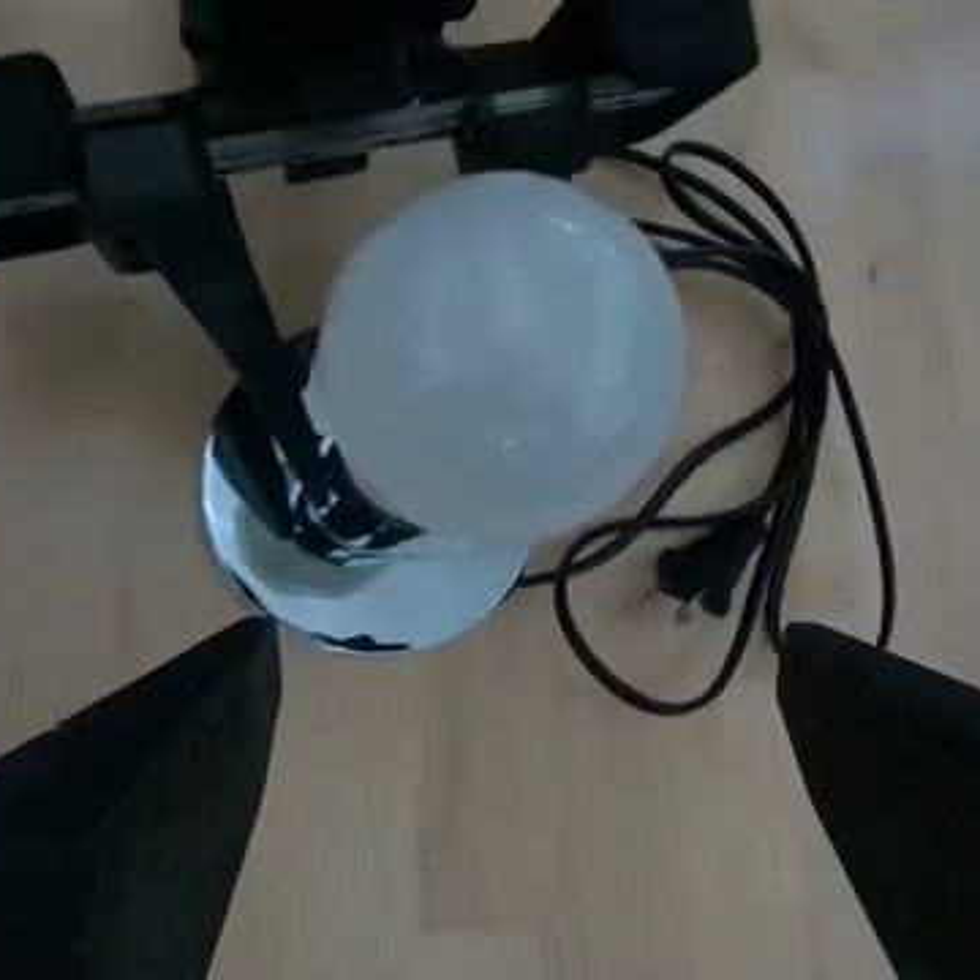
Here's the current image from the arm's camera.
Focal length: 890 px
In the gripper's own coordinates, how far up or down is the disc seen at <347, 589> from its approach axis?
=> down by 6.1 centimetres
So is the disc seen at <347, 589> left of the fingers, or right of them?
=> left
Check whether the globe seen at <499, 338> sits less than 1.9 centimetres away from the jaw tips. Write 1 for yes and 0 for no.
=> 0
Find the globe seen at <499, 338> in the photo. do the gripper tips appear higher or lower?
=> lower
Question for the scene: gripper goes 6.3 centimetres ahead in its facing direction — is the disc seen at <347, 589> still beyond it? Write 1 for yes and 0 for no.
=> 1
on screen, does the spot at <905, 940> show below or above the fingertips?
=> below
